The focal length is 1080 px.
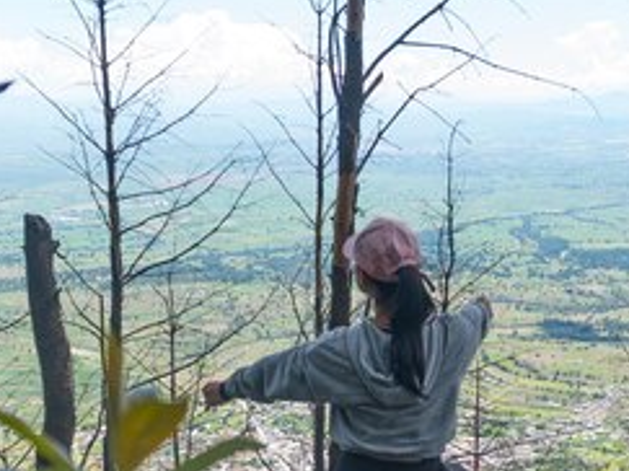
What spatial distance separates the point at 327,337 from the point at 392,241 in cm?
36

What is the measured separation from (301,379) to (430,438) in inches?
18.5

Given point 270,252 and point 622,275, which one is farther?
point 622,275

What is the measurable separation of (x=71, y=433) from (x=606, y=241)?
51563mm

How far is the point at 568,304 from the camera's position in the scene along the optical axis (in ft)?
151

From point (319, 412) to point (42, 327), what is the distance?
3.13 m

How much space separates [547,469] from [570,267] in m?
29.4

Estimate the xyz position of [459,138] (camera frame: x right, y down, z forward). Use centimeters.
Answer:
(120, -79, 897)

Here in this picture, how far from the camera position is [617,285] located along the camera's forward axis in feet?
154

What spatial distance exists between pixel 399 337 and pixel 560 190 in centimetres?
6325

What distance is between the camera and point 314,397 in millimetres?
3381

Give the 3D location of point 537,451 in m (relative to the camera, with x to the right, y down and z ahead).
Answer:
(6.07, 5.88, 28.74)

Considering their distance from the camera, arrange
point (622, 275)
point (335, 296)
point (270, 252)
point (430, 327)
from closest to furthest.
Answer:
1. point (430, 327)
2. point (335, 296)
3. point (270, 252)
4. point (622, 275)

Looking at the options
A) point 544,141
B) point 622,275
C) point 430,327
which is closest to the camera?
point 430,327

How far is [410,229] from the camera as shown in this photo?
3388 millimetres

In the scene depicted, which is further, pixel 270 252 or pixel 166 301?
pixel 270 252

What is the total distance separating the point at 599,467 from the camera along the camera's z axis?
2615cm

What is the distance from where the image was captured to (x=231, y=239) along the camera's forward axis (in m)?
54.7

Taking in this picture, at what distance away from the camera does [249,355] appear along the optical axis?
101ft

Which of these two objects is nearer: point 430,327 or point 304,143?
point 430,327

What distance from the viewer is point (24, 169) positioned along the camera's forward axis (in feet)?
186

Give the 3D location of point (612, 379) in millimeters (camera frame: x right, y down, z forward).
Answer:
(11899, 5716, 42226)

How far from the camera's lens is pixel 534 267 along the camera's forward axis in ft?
165
